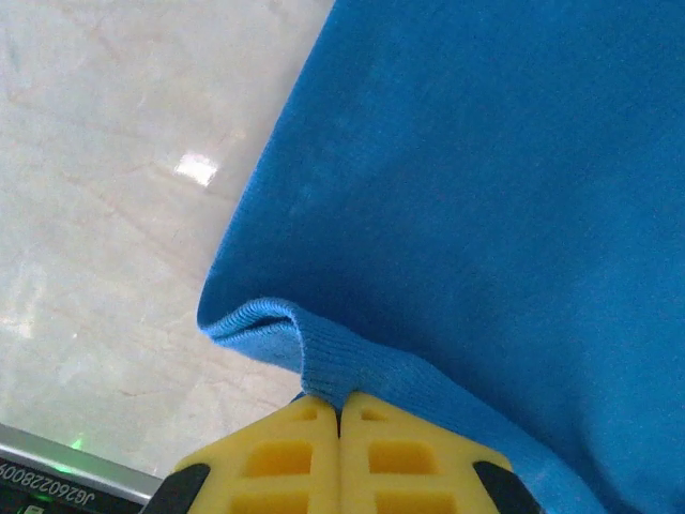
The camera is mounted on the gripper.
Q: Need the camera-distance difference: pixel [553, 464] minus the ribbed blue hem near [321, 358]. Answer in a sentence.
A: Seen from the camera, pixel [553, 464] lies further off than the ribbed blue hem near [321, 358] by about 0.06 m.
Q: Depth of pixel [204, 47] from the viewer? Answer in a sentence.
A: From where the picture was taken, pixel [204, 47] is about 0.10 m away.
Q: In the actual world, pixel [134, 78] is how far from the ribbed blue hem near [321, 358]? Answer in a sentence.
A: Pixel [134, 78] and the ribbed blue hem near [321, 358] are 0.08 m apart.
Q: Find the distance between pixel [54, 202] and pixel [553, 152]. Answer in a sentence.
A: The direct distance between pixel [54, 202] and pixel [553, 152] works out to 0.14 m.
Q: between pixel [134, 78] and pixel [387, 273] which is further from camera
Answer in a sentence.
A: Between pixel [134, 78] and pixel [387, 273], the object deeper in the scene is pixel [387, 273].
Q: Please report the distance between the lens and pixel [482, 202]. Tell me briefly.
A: The camera sees pixel [482, 202] at a depth of 0.12 m.
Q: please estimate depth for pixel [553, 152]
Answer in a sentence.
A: By my estimate, pixel [553, 152] is 0.11 m from the camera.
